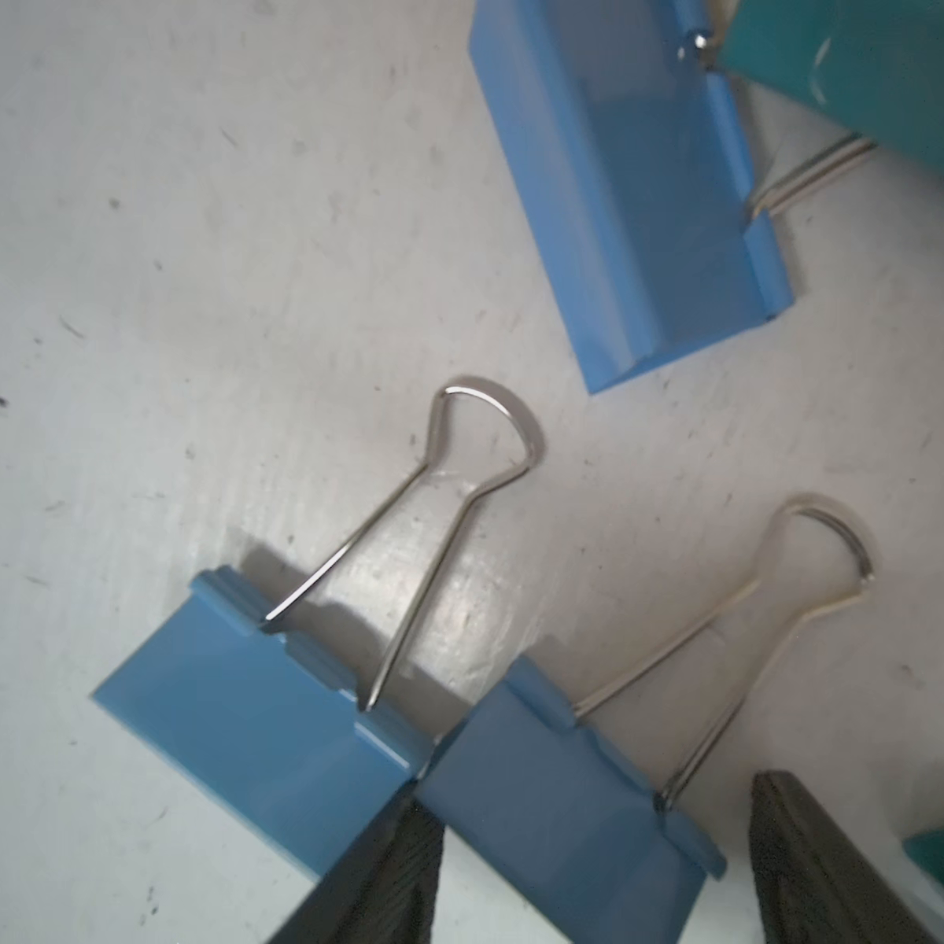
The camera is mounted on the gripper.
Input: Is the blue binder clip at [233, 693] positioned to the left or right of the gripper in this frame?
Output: left
